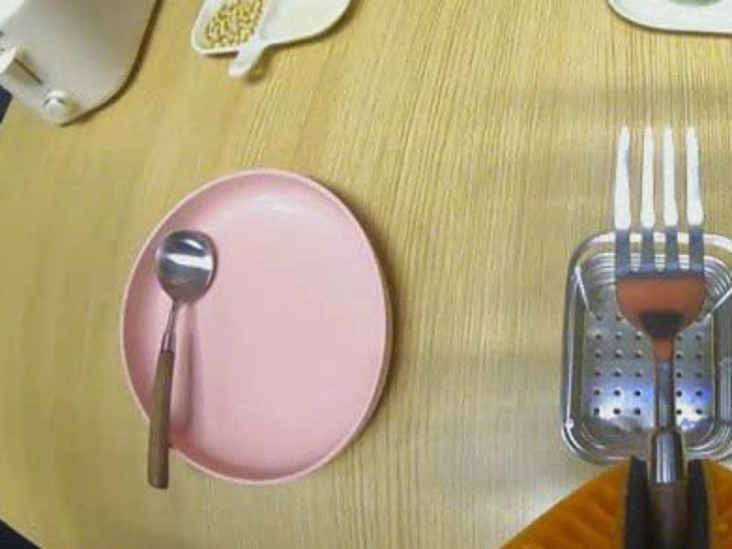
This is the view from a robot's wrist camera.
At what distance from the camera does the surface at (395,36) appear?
422 mm
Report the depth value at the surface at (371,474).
344 mm
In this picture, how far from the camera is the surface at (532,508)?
301 mm
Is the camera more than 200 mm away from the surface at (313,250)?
Yep
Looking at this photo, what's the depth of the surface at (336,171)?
404 mm
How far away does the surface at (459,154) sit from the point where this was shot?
371 mm
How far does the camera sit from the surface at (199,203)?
403 mm
